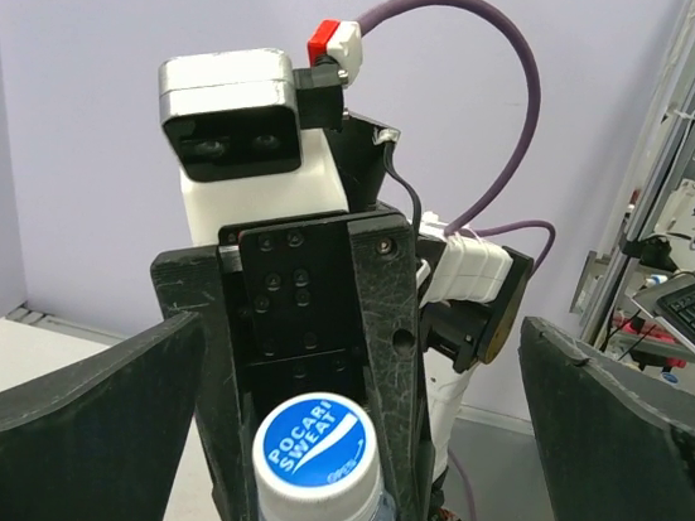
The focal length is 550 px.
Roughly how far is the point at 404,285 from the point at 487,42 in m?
0.71

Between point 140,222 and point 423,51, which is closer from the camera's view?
point 423,51

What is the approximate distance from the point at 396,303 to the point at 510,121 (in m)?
0.73

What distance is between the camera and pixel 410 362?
182 millimetres

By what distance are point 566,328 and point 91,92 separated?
0.90 m

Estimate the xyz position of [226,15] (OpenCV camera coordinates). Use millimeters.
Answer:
(-178, -363, 820)

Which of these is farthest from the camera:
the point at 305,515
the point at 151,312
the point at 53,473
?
the point at 151,312

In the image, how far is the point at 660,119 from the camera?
2.492 feet

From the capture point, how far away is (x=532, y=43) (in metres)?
0.79

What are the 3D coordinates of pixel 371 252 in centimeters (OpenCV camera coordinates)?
(0.8, -0.3, 18.5)

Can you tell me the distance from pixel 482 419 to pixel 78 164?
84.7 centimetres

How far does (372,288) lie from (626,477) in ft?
0.37

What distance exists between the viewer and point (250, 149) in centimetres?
18.5

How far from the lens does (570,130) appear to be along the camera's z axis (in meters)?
0.83

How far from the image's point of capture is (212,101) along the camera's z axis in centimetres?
16.6

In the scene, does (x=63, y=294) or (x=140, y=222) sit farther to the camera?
(x=63, y=294)

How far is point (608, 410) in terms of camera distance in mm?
87

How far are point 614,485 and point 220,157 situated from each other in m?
0.15

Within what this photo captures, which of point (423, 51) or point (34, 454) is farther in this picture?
point (423, 51)

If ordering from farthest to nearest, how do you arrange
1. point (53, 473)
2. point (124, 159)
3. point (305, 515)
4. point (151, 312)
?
1. point (151, 312)
2. point (124, 159)
3. point (305, 515)
4. point (53, 473)

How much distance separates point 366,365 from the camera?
192mm

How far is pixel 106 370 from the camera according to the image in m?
0.10

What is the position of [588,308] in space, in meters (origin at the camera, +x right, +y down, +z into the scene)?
(0.401, 0.080, 0.883)
